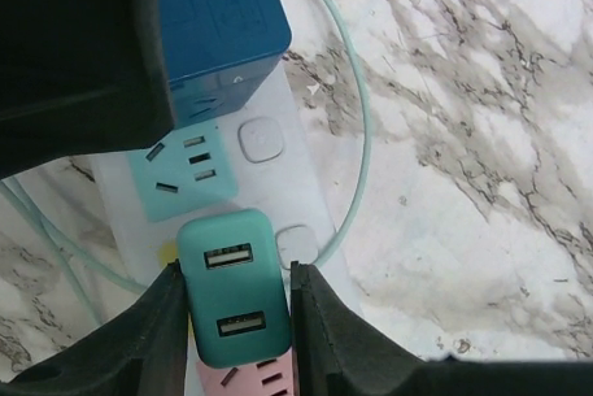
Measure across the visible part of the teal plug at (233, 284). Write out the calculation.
Physical span ≈ 3.9 cm
Opposite edges: (220, 216), (249, 362)
Span in the image = √((249 − 220)² + (362 − 216)²) = 149 px
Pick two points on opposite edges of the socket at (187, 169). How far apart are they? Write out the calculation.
Physical span ≈ 3.3 cm
Opposite edges: (136, 185), (227, 157)
Span in the image = √((227 − 136)² + (185 − 157)²) = 95 px
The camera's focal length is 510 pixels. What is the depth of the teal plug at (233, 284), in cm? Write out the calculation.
Depth = focal length × physical span / span in the image = 510 × 3.9 / 149 = 13.3 cm
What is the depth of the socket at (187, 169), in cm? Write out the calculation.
Depth = focal length × physical span / span in the image = 510 × 3.3 / 95 = 17.7 cm
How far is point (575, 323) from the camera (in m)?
0.257
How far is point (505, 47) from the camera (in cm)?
25.7
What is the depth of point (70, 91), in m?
0.088
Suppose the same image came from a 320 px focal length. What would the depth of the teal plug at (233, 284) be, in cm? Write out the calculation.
Depth = focal length × physical span / span in the image = 320 × 3.9 / 149 = 8.4 cm
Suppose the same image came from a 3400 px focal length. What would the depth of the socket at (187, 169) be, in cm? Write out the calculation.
Depth = focal length × physical span / span in the image = 3400 × 3.3 / 95 = 118.1 cm
